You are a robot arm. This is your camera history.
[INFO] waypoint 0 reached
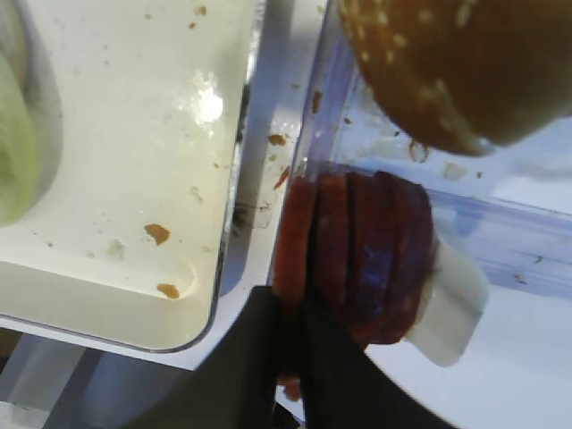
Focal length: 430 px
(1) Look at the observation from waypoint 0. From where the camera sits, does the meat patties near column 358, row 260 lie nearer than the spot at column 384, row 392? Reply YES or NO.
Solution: NO
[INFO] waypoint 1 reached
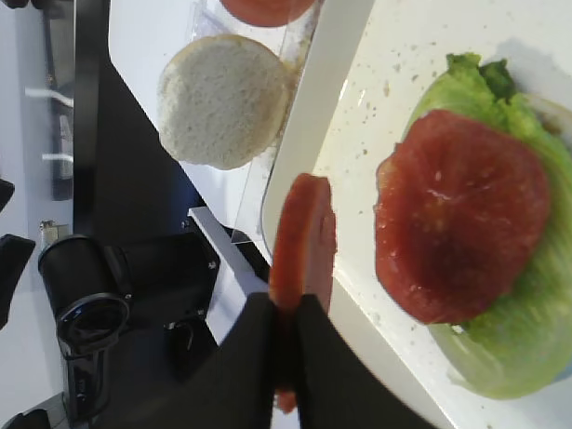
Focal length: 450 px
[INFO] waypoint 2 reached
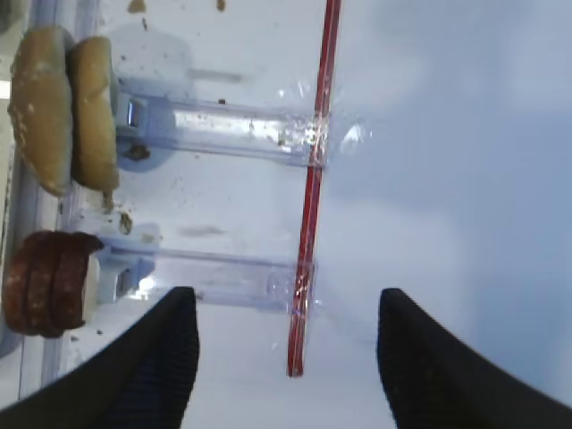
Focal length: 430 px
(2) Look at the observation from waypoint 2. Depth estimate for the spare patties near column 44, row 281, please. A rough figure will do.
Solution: 24 centimeters
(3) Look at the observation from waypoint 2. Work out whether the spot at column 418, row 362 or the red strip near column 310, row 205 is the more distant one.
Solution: The red strip near column 310, row 205
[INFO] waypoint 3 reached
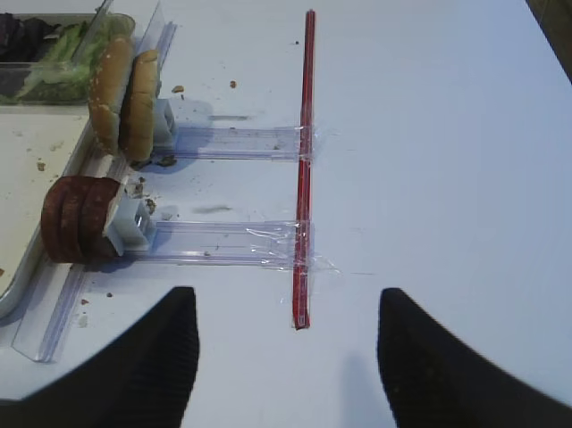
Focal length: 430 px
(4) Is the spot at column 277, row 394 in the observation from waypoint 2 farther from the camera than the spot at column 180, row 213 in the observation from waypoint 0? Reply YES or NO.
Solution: YES
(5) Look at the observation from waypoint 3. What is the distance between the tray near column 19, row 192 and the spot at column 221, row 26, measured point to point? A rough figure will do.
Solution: 29 centimeters
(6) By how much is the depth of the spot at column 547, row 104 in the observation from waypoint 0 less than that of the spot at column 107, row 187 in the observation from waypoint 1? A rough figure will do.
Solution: 77 centimeters
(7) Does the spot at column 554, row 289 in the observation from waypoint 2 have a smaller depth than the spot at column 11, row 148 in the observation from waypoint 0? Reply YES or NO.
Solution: NO
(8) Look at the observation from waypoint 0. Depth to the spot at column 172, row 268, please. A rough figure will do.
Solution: 20 centimeters
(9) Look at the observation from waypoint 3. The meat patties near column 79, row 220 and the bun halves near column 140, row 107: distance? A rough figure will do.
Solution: 9 centimeters
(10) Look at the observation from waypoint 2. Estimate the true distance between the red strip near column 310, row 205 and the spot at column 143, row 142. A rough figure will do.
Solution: 12 centimeters
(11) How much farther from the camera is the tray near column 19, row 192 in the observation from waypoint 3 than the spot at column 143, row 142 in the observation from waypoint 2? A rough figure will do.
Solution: 7 centimeters
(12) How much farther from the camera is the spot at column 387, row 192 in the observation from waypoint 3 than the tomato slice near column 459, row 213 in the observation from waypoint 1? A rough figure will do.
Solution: 21 centimeters
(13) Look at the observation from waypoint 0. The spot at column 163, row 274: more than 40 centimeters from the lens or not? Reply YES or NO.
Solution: NO
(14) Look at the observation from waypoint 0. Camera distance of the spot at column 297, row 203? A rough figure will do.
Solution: 12 centimeters
